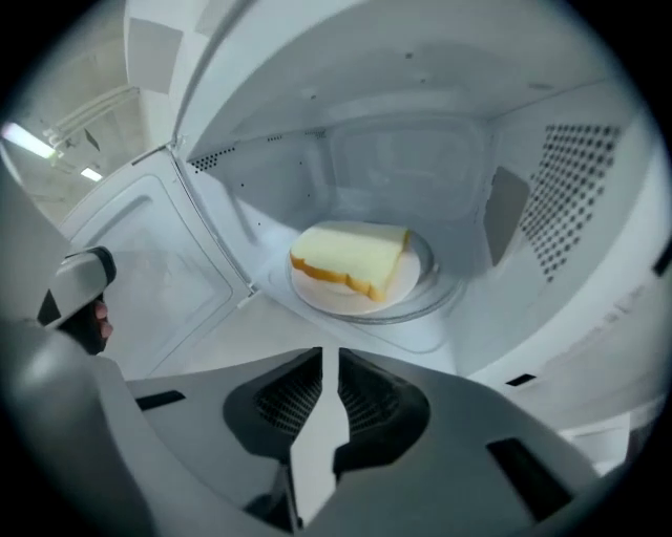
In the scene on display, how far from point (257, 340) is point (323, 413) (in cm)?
13.3

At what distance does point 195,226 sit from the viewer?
0.155 metres

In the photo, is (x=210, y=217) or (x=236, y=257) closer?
(x=210, y=217)

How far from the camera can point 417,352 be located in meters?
0.120

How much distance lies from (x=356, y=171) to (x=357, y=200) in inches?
2.44

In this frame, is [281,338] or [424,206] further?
[424,206]

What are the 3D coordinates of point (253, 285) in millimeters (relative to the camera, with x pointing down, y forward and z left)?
(30, 247, 139)

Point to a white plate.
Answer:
[362, 304]

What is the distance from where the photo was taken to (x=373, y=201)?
1.014 feet

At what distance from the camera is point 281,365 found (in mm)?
74

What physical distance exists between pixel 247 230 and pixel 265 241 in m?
0.036

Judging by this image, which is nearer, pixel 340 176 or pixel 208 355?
pixel 208 355

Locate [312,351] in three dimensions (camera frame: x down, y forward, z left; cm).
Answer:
(5.6, 9.8, 1.6)

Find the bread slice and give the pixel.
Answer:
(352, 259)

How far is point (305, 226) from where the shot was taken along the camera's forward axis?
0.301 m

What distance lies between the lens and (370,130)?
0.224m

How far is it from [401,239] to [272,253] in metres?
0.199

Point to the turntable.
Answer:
[441, 299]

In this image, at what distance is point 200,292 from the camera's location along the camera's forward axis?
0.182m

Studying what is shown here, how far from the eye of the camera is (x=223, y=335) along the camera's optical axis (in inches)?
8.39
